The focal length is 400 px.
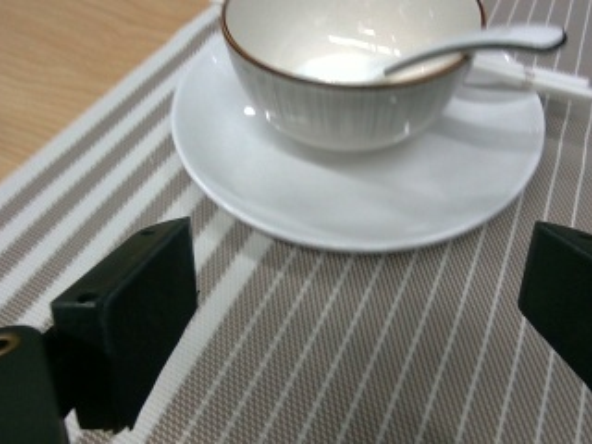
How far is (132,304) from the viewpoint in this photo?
0.069 metres

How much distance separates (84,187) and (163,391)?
120 millimetres

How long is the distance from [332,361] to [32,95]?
0.252m

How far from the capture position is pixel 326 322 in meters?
0.168

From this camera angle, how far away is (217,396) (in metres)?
0.155

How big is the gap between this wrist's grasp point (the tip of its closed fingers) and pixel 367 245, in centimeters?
5.8

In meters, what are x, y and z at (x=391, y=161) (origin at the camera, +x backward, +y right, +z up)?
(-0.210, 0.050, 0.032)

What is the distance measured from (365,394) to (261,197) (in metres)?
0.100

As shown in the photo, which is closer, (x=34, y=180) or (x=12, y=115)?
(x=34, y=180)

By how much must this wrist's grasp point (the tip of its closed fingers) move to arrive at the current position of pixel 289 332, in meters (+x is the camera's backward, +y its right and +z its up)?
(-0.056, -0.017, -0.039)

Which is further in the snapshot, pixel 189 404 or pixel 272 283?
pixel 272 283

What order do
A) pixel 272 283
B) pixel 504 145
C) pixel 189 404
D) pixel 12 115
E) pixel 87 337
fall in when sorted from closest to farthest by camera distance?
1. pixel 87 337
2. pixel 189 404
3. pixel 272 283
4. pixel 504 145
5. pixel 12 115

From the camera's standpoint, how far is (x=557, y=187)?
20.0cm

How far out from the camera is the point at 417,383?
0.152 metres

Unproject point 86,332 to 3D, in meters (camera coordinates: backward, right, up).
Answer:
(-0.063, -0.032, -0.017)

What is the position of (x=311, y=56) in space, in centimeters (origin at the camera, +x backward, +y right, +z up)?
(-23.1, 0.9, 9.6)

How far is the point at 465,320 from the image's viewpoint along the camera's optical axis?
165 mm

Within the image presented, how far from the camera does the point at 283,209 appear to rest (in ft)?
0.624

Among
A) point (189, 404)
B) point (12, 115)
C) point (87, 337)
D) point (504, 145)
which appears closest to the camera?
point (87, 337)

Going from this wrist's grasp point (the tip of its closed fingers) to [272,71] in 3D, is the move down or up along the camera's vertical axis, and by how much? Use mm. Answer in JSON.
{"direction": "up", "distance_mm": 64}

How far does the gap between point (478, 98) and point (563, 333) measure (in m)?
0.185

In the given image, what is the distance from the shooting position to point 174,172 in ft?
0.723

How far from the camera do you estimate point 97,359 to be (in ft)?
0.211

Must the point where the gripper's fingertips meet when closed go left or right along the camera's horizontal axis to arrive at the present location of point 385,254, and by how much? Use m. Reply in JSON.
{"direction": "right", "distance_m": 0.027}

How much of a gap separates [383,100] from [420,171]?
6.6cm

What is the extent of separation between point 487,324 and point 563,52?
0.212 meters

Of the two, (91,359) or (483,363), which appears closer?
(91,359)
